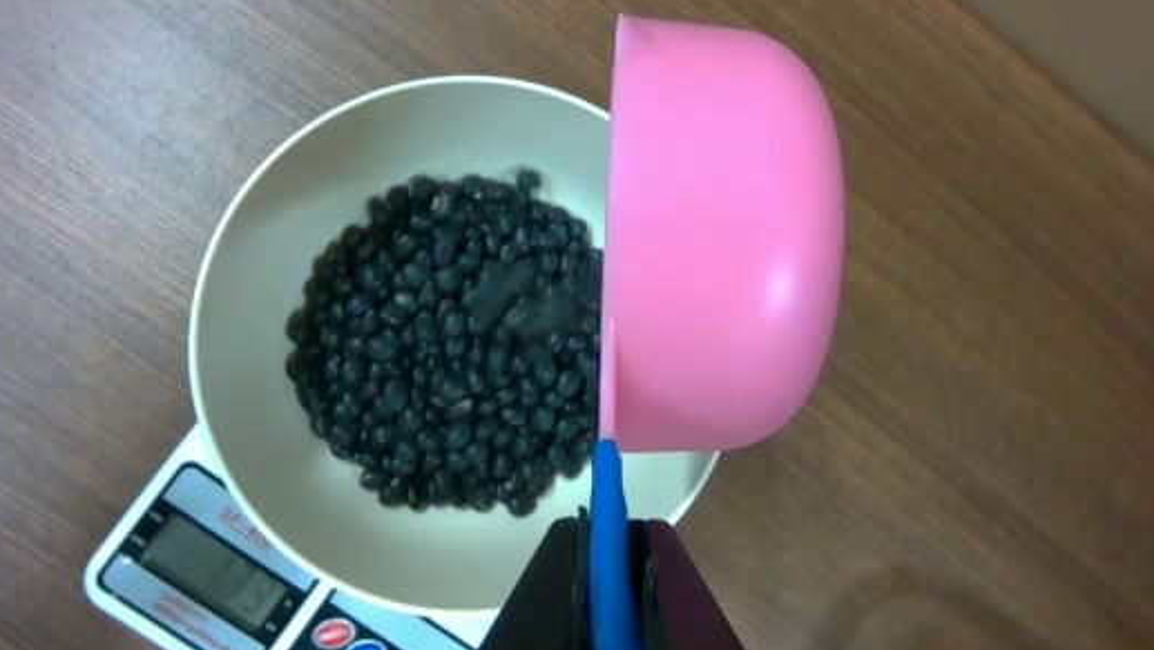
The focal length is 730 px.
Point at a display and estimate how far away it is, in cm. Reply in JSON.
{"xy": [184, 557], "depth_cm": 27.1}
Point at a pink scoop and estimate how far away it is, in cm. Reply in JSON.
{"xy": [724, 255], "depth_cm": 10.7}
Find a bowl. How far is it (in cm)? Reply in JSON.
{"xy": [427, 561], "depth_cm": 23.9}
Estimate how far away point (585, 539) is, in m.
0.08
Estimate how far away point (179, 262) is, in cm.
30.5
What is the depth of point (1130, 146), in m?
0.42
